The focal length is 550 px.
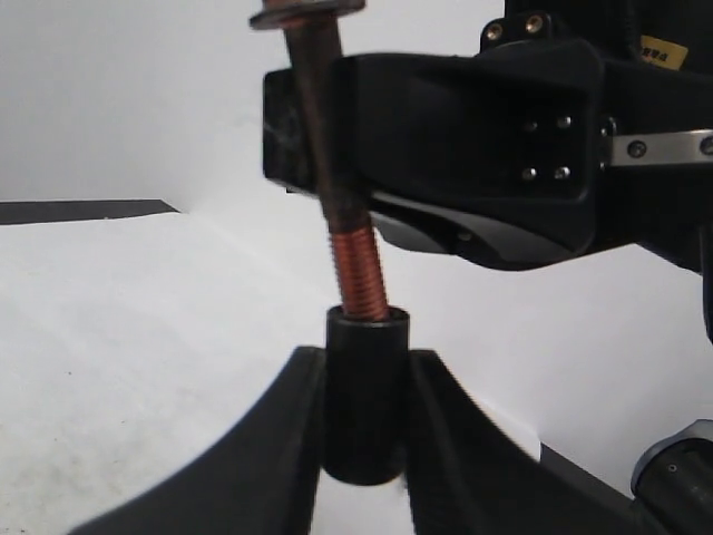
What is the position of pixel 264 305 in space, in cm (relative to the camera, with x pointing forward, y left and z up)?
(67.8, 11.5, -7.7)

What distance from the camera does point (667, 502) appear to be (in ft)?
1.26

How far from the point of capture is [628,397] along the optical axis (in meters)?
0.66

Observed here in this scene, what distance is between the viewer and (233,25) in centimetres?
77.6

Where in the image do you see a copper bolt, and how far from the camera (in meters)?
(340, 222), 0.104 meters

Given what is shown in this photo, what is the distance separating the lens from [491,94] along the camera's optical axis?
123 millimetres

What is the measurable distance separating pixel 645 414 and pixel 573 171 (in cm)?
63.8

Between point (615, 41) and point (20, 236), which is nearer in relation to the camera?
point (615, 41)

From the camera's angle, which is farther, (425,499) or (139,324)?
(139,324)

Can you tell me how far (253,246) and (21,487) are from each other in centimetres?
53.1

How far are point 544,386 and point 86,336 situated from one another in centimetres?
52.8

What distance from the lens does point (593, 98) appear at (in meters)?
0.13

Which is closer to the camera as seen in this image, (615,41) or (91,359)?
(615,41)

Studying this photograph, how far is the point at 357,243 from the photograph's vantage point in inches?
4.15

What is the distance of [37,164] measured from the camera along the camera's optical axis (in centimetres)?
94.7

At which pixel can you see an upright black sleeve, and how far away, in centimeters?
(365,407), 10.6 centimeters

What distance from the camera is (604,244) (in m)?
0.14

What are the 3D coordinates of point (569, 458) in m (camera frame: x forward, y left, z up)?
(0.702, -0.268, -0.272)

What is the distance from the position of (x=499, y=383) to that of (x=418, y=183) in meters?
0.67
